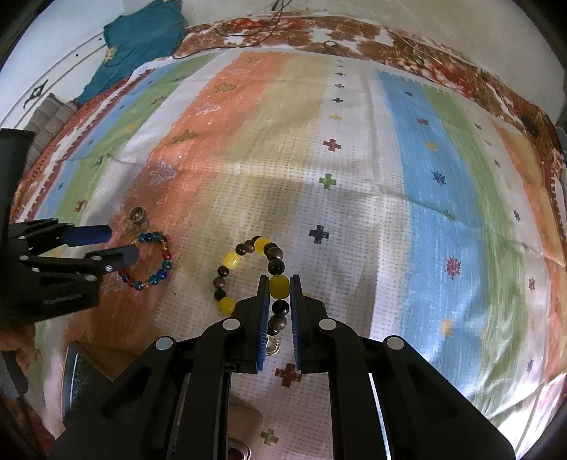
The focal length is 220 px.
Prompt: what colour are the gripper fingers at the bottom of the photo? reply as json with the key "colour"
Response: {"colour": "black"}

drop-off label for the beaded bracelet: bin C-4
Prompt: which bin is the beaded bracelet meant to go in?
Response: it's meant to go in bin C-4.

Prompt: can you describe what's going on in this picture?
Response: a couple of pieces of beaded jewellery are lying on a cloth with soft rainbow stripes and little embroidered motifs. black gripper parts reach in from the bottom and the left, and part of a hand shows at the left edge. some patterned fabric and a teal cloth are in the background.

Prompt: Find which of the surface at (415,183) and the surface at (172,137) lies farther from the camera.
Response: surface at (172,137)

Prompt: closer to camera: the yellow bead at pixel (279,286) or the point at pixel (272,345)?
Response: yellow bead

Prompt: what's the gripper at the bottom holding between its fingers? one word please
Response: nothing

